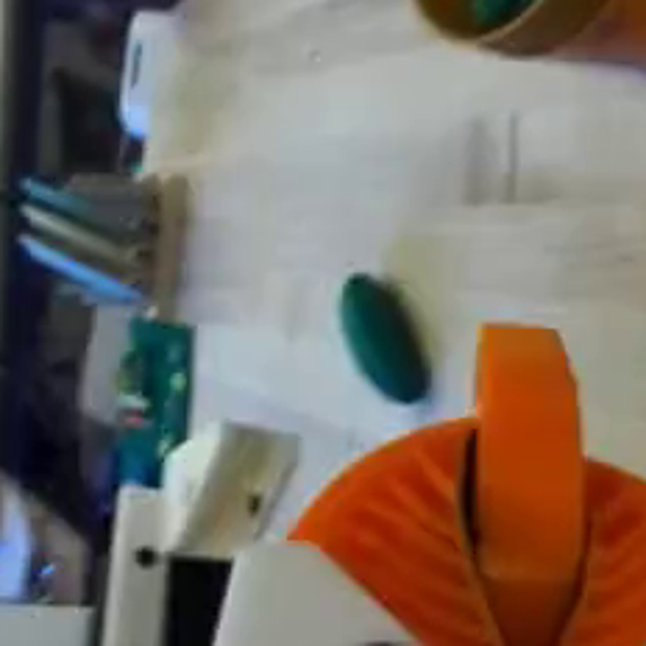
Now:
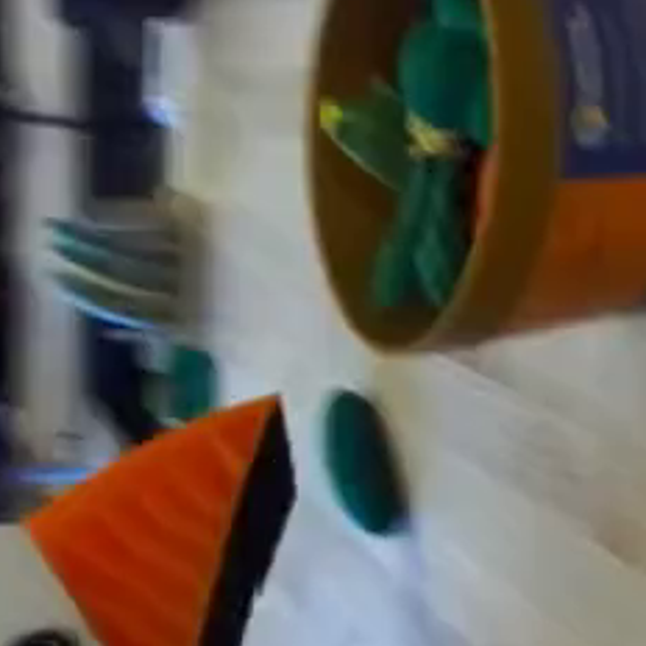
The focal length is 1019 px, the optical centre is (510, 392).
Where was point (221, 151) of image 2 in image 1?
[210, 119]
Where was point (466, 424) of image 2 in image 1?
[504, 259]
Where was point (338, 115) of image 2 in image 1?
out of view
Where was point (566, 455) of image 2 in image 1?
[622, 240]
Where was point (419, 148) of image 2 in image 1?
out of view
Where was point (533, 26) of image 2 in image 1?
out of view
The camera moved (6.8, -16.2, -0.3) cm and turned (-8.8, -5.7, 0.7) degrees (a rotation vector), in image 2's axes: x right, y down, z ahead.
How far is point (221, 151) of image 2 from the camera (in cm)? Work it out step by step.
Match in image 1: (210, 119)
Lens distortion: small
Without the rotation = (210, 119) rotated by (8.8, 5.7, -0.7) degrees = (300, -45)
Disparity in y = -45 - 151 = -196 px
Pixels from centre = -45 - 392 = -437 px
Depth = (focal length · move down - pixels from centre · move ahead) / disparity = (1019 · (-16.2) - (-437) · (-0.3)) / (-196) = (-16507.8 - 131.1) / (-196) = -16638.9 / (-196) = 84.9 cm
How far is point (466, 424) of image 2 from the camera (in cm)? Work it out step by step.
Match in image 1: (504, 259)
Lens distortion: small
Without the rotation = (504, 259) rotated by (8.8, 5.7, -0.7) degrees = (605, 94)
Disparity in y = 94 - 424 = -330 px
Pixels from centre = 94 - 392 = -298 px
Depth = (focal length · move down - pixels from centre · move ahead) / disparity = (1019 · (-16.2) - (-298) · (-0.3)) / (-330) = (-16507.8 - 89.4) / (-330) = -16597.2 / (-330) = 50.3 cm
